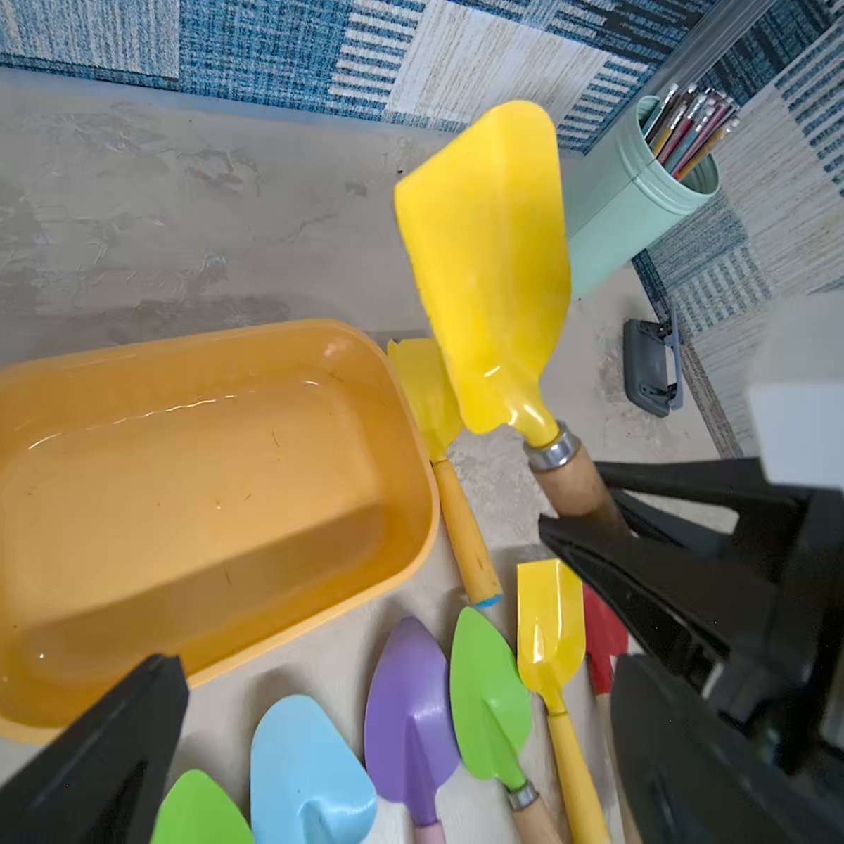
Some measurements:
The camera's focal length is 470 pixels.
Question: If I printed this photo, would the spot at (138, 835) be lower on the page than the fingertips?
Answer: Yes

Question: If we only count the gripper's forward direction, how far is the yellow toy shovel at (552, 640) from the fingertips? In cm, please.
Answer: 18.3 cm

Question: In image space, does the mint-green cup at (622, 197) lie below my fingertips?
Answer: No

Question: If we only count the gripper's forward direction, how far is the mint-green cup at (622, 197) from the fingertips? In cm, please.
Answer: 39.0 cm

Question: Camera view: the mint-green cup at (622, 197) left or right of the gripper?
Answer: Right

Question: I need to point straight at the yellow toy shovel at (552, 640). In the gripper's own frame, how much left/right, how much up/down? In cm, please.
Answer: Right: 11.5 cm; down: 22.0 cm

